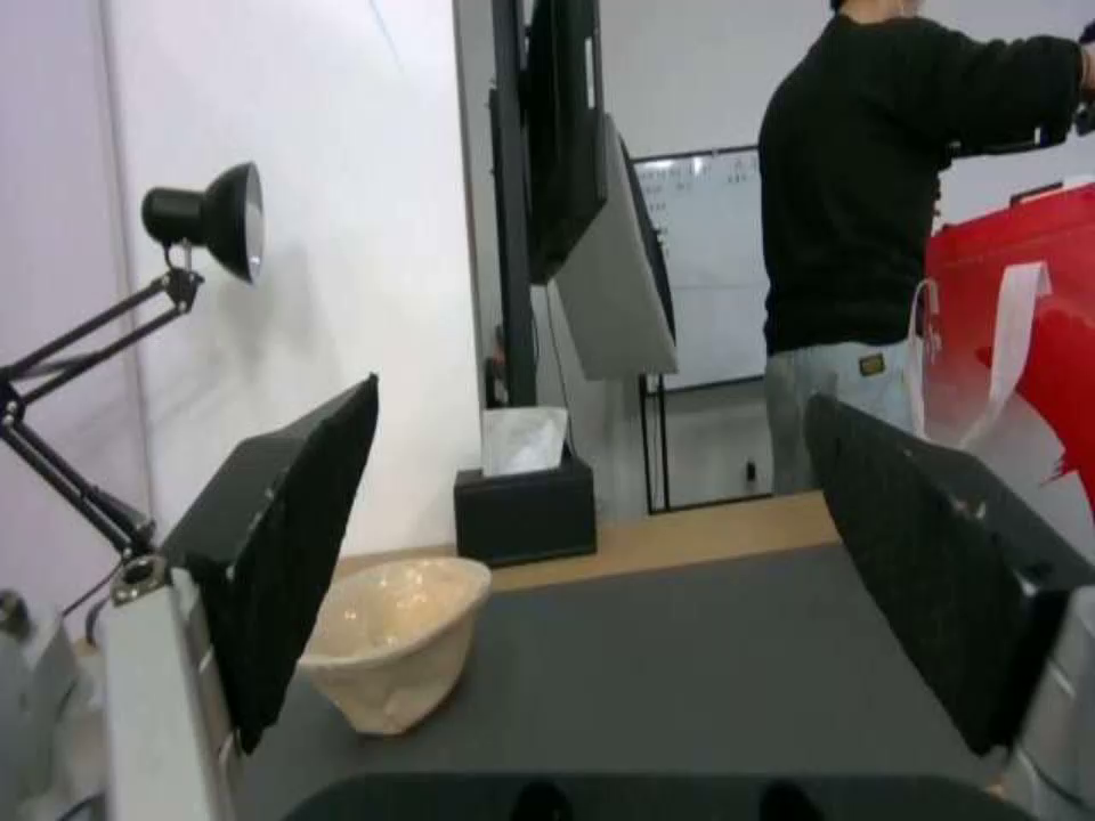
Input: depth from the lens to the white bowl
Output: 40.8 centimetres.
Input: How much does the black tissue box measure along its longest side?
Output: 19.5 centimetres.
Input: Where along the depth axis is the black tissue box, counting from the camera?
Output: 78.6 centimetres.
